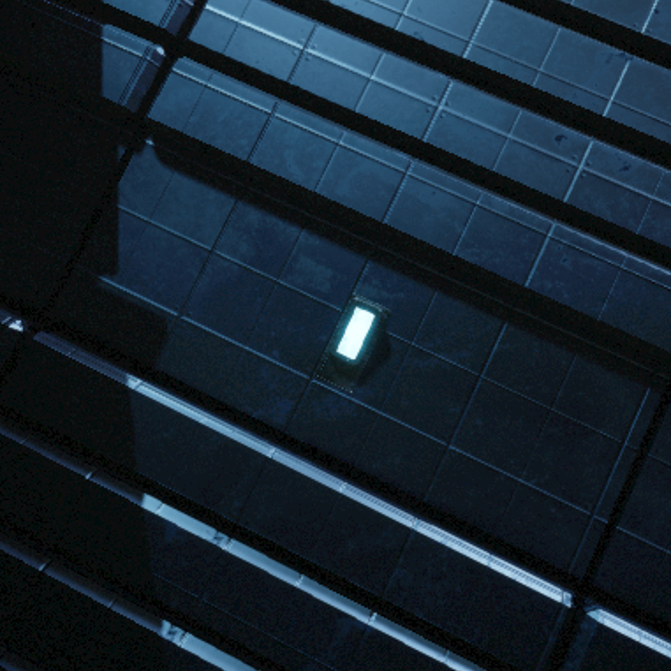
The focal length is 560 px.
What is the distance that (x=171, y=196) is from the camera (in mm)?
6048

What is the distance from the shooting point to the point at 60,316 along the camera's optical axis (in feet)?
20.0

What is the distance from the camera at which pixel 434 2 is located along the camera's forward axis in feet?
18.4

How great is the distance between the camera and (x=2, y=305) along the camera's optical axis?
6.38 metres

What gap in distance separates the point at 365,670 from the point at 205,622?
1540 mm

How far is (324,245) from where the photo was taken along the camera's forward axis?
577 cm

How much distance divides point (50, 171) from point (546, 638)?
22.2 feet

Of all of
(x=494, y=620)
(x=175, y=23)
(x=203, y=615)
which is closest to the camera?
(x=494, y=620)

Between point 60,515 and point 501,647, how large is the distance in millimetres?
4300

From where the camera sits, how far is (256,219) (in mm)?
5898

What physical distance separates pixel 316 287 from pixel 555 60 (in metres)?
3.30

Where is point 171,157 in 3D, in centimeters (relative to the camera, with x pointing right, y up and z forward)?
(-169, 188, 609)

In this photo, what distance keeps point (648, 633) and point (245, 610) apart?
370 centimetres

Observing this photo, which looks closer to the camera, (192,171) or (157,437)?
(157,437)

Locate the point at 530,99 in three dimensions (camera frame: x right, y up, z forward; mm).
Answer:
(1981, 2378, 5482)

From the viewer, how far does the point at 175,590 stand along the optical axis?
546 centimetres

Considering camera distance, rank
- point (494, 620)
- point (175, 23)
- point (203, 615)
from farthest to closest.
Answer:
1. point (175, 23)
2. point (203, 615)
3. point (494, 620)

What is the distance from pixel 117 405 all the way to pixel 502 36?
17.4 ft

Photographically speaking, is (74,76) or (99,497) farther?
(74,76)

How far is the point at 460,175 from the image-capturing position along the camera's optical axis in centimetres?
564

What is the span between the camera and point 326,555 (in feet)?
17.4

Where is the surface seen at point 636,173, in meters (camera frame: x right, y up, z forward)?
(2.93, 1.57, 5.19)

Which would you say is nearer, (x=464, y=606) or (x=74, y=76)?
(x=464, y=606)
